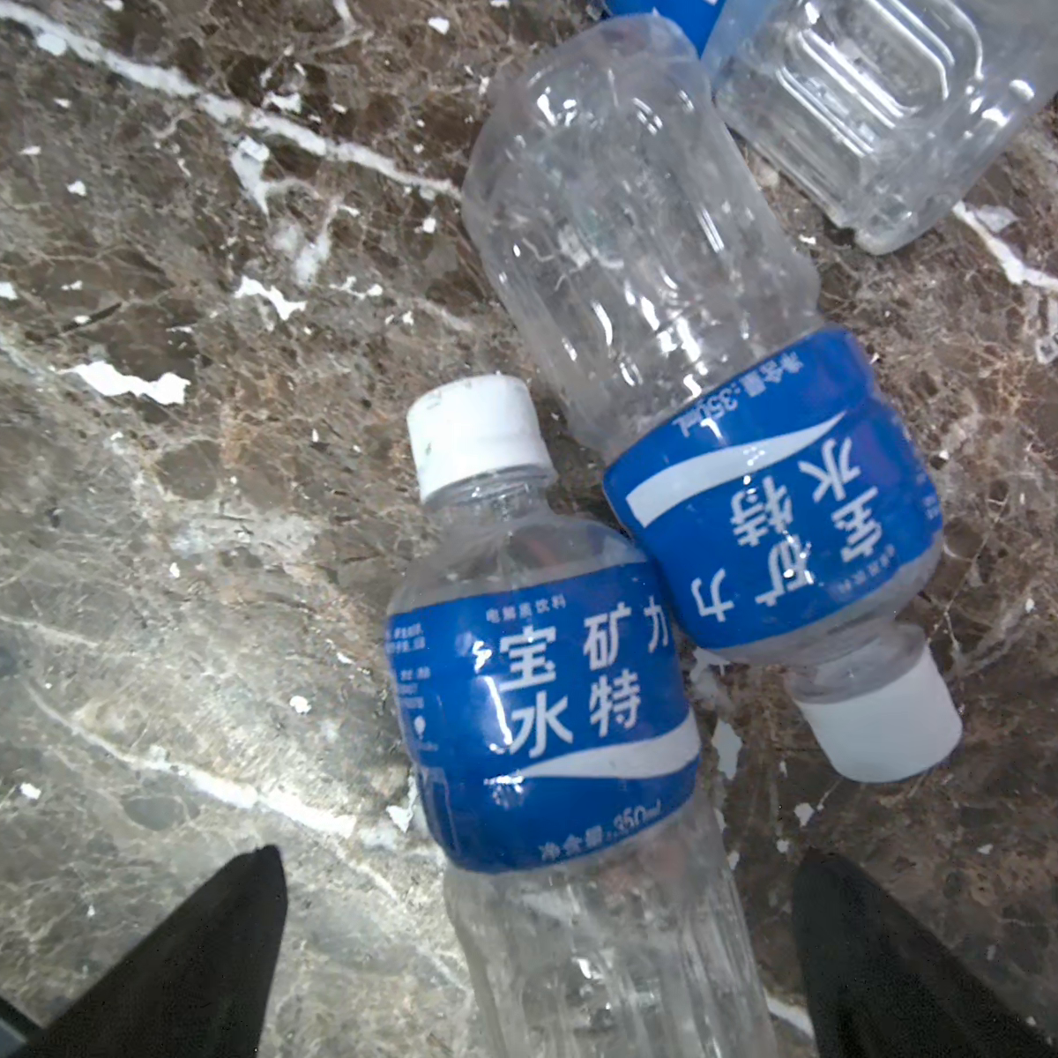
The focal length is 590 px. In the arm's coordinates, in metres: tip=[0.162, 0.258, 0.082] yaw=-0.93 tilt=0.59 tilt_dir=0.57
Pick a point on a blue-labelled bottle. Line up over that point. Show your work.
Blue-labelled bottle: at (768, 482)
Going straight down, the gripper lands at: (526, 859)
Gap right in the picture ≈ 0.046 m
Gap up in the picture ≈ 0.063 m
Picture right, in the arm's axes = (cos(yaw), sin(yaw)) = (cos(-0.93), sin(-0.93)) = (0.598, -0.802)
Picture up, in the arm's axes = (-sin(yaw), cos(yaw)) = (0.802, 0.598)
Move = gap right × picture right + gap up × picture up = 0.046 × (0.598, -0.802) + 0.063 × (0.802, 0.598) = (0.078, 0.001) m
Goal = tip + move = (0.162, 0.258) + (0.078, 0.001) = (0.240, 0.259) m
Distance to move = √(0.078² + 0.001²) = 0.078 m
Lined up to begin with (within 0.02 m)? 0.078 ≥ 0.02, so no
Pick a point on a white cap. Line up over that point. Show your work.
White cap: at (474, 431)
Going straight down, the gripper lands at: (526, 859)
Gap right in the picture ≈ -0.010 m
Gap up in the picture ≈ 0.076 m
Picture right, in the arm's axes = (cos(yaw), sin(yaw)) = (cos(-0.93), sin(-0.93)) = (0.598, -0.802)
Picture up, in the arm's axes = (-sin(yaw), cos(yaw)) = (0.802, 0.598)
Move = gap right × picture right + gap up × picture up = -0.010 × (0.598, -0.802) + 0.076 × (0.802, 0.598) = (0.055, 0.053) m
Goal = tip + move = (0.162, 0.258) + (0.055, 0.053) = (0.217, 0.311) m
Distance to move = √(0.055² + 0.053²) = 0.076 m
Lined up to begin with (within 0.02 m)? 0.076 ≥ 0.02, so no
